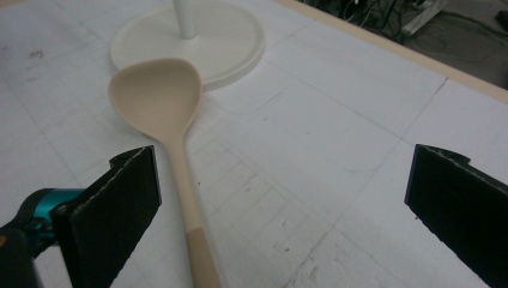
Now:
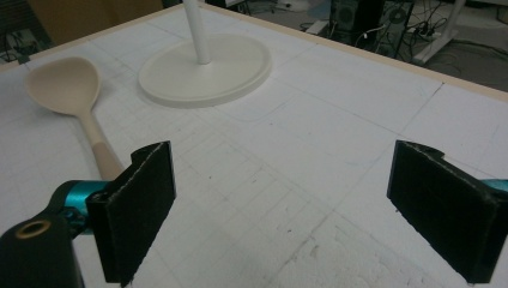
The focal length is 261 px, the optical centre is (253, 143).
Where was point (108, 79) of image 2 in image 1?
[73, 50]
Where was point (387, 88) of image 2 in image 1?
[389, 80]
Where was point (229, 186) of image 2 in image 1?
[220, 195]
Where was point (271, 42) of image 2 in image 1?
[263, 14]
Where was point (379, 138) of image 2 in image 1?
[380, 142]
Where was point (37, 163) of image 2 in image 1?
out of view
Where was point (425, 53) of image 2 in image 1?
[414, 24]
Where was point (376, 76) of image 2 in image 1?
[378, 65]
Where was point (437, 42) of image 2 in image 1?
[427, 13]
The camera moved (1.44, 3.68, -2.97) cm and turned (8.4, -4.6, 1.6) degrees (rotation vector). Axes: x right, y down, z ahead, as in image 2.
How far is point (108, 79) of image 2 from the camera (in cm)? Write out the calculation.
Match in image 1: (73, 50)
Lens distortion: small
With the camera's turn undone = (73, 50) rotated by (-8.4, 4.6, -1.6) degrees = (106, 99)
Parallax in y = 99 − 79 = 20 px
Pixels from centre = 99 − 143 = -44 px
Depth = (focal length × move down − pixels from centre × move ahead) ÷ parallax = (261 × 3.68 − (-44) × (-2.97)) ÷ 20 = (960.48 − 130.68) ÷ 20 = 829.8 ÷ 20 = 41.5 cm
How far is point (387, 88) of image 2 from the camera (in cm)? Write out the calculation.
Match in image 1: (389, 80)
Lens distortion: small
With the camera's turn undone = (389, 80) rotated by (-8.4, 4.6, -1.6) degrees = (412, 113)
Parallax in x = 412 − 387 = 25 px
Pixels from centre = 412 − 253 = 159 px
Depth = (focal length × move right − pixels from centre × move ahead) ÷ parallax = (261 × 1.44 − 159 × (-2.97)) ÷ 25 = (375.84 − (-472.23)) ÷ 25 = 848.07 ÷ 25 = 33.9 cm
